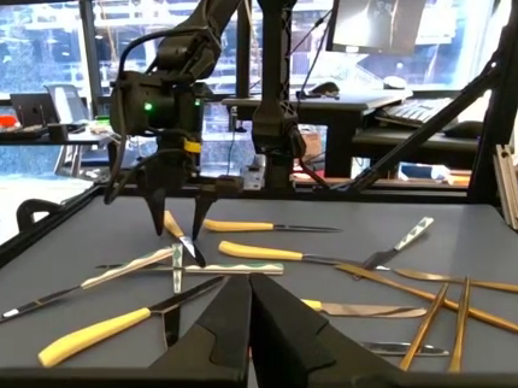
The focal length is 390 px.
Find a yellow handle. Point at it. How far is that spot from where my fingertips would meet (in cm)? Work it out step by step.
Where the fingertips would meet: pixel (245, 289), depth: about 11.0 cm
Yellow handle: pixel (94, 333), depth: about 35.8 cm
Ahead = object depth - fingertip depth = 35.8 - 11.0 = 24.8 cm
Right of the fingertips: about -11.6 cm
Down from the fingertips: about 8.4 cm
Distance = sqrt(ahead^2 + right^2 + down^2) = sqrt(24.8^2 + (-11.6)^2 + 8.4^2) = 28.6 cm
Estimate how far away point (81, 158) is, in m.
3.004
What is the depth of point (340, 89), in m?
1.344
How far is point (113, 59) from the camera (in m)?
3.408
